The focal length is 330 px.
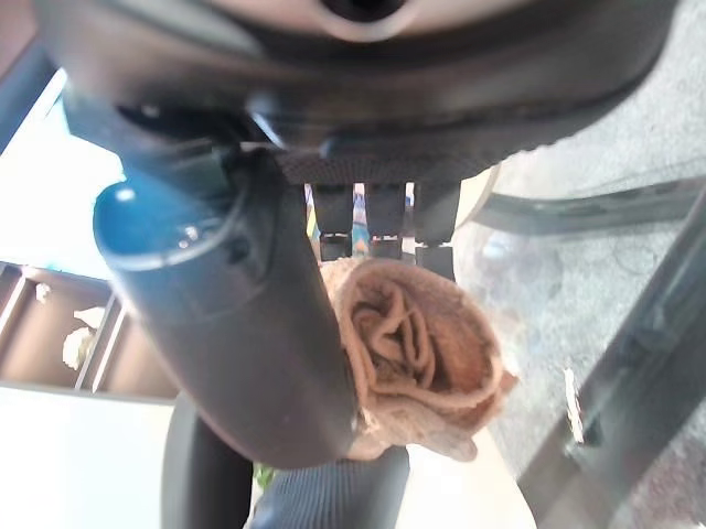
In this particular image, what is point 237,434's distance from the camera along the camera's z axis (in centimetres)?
7.3

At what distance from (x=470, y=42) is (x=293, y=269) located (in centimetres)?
4.2

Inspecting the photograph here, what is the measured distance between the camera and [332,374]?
0.07 metres

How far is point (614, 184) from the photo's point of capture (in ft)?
1.94

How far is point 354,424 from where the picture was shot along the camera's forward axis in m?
0.08

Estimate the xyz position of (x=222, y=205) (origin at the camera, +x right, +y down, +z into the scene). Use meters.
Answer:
(-0.019, -0.010, 0.049)

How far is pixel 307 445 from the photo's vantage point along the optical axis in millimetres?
81

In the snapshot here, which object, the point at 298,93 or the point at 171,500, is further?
the point at 171,500

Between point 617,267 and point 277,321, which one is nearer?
point 277,321

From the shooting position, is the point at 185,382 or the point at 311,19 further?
the point at 185,382

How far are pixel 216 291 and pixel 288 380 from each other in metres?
0.03

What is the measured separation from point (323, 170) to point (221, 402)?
0.167ft

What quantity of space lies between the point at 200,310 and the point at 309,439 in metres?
0.04

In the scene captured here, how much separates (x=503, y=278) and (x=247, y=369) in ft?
2.63

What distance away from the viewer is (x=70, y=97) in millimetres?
45

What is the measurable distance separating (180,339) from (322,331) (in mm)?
26

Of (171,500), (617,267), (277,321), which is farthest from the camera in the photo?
(617,267)

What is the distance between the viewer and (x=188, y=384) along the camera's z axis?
6.4 cm

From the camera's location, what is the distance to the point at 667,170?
524mm

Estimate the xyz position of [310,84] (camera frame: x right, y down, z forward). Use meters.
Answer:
(-0.005, -0.026, 0.045)

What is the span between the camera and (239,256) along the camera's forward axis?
0.05 m

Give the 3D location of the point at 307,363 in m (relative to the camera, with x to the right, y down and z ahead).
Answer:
(-0.009, 0.018, 0.069)

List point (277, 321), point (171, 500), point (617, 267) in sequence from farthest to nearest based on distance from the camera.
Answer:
point (617, 267) > point (171, 500) > point (277, 321)
